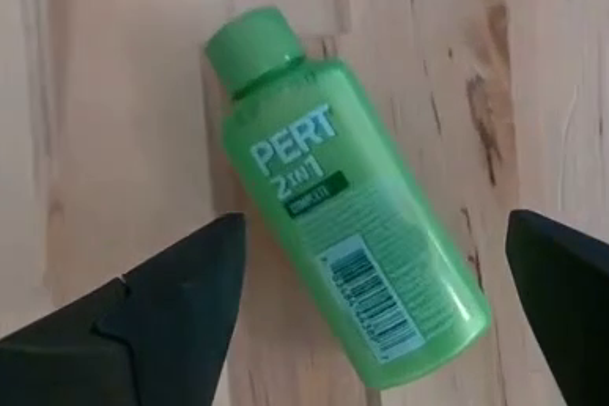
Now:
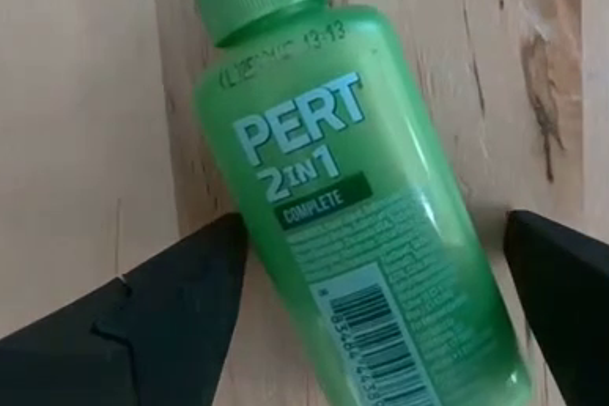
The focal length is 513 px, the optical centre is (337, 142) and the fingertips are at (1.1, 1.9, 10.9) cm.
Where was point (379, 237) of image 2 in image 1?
[358, 215]
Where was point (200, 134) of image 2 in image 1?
[227, 158]
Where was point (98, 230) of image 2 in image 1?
[151, 224]
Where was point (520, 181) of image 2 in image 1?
[469, 183]
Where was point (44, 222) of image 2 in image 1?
[114, 219]
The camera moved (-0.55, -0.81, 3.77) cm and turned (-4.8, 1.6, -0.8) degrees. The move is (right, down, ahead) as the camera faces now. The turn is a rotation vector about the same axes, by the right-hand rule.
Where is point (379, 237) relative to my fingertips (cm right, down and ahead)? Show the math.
Match in image 1: (358, 215)
Lens distortion: small
With the camera's turn undone = (358, 215) rotated by (4.8, -1.6, 0.8) degrees = (343, 172)
Shift in y = 172 − 237 = -65 px
Pixels from centre = 172 − 142 = 30 px
Depth = (focal length × move down − pixels from centre × move ahead) / shift = (513 × (-0.81) − 30 × 3.77) / (-65) = (-415.53 − 113.1) / (-65) = -528.63 / (-65) = 8.1 cm
Right of the camera = (x − centre x) × depth / focal length = (379 − 337) × 8.1 / 513 = 0.7 cm
Down from the camera = (y − centre y) × depth / focal length = (237 − 142) × 8.1 / 513 = 1.5 cm
From the fingertips = (right, down, depth) − fingertips = (0.7, 1.5, 8.1) − (1.1, 1.9, 10.9) = (-0.4, -0.4, -2.8) cm
Between the fingers? maybe
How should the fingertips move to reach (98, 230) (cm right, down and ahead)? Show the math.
Match in image 1: (151, 224)
Lens distortion: small
With the camera's turn undone = (151, 224) rotated by (4.8, -1.6, 0.8) degrees = (136, 178)
Shift in y = 178 − 230 = -52 px
Pixels from centre = 178 − 142 = 36 px
Depth = (focal length × move down − pixels from centre × move ahead) / shift = (513 × (-0.81) − 36 × 3.77) / (-52) = (-415.53 − 135.72) / (-52) = -551.25 / (-52) = 10.6 cm
Right of the camera = (x − centre x) × depth / focal length = (98 − 337) × 10.6 / 513 = -4.9 cm
Down from the camera = (y − centre y) × depth / focal length = (230 − 142) × 10.6 / 513 = 1.8 cm
From the fingertips = (right, down, depth) − fingertips = (-4.9, 1.8, 10.6) − (1.1, 1.9, 10.9) = (-6.0, -0.1, -0.3) cm
Between the fingers? no
